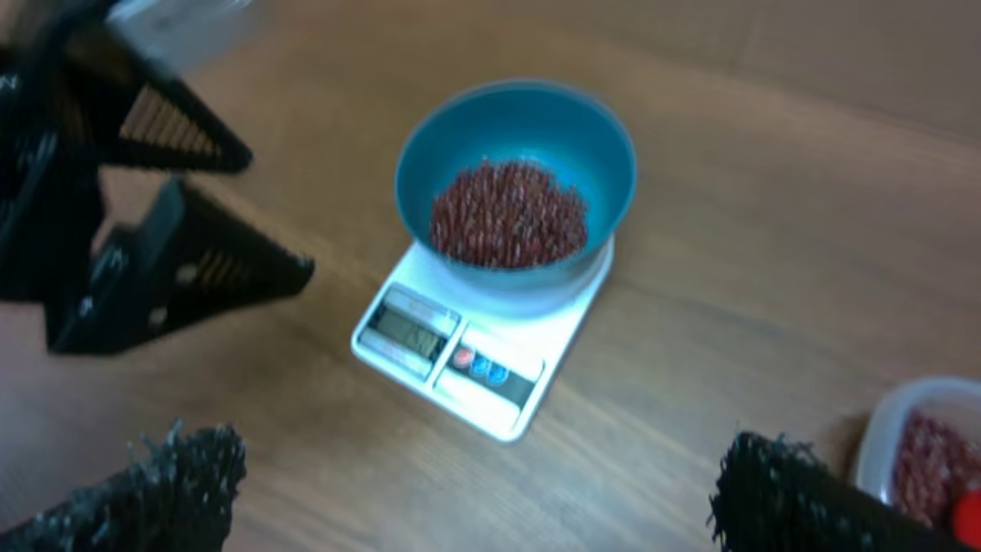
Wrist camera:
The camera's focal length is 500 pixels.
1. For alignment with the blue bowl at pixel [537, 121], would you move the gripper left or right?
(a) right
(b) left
(a)
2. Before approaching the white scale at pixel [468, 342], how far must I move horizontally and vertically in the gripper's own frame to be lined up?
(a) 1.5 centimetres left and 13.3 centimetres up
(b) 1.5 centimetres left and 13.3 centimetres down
(b)
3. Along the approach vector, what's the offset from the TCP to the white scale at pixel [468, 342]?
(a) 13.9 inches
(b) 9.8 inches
(b)
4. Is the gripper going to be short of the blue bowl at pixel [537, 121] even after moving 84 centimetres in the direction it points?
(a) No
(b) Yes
(a)
